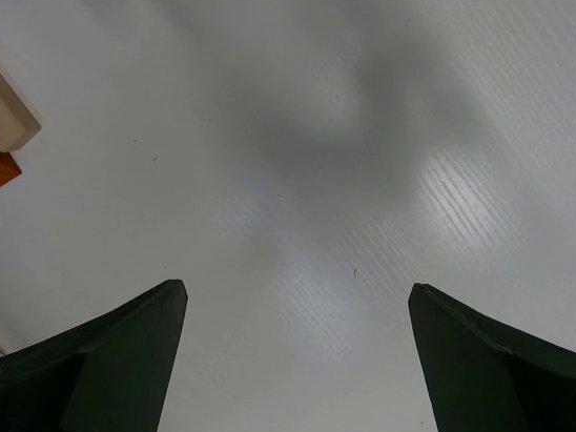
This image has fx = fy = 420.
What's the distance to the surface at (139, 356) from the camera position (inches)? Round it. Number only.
4

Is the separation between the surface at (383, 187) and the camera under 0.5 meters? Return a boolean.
true

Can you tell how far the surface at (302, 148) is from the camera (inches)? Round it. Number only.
10

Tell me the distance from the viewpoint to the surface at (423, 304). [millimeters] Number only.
131

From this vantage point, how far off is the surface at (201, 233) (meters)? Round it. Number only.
0.30

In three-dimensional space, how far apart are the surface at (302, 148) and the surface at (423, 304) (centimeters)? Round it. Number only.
16

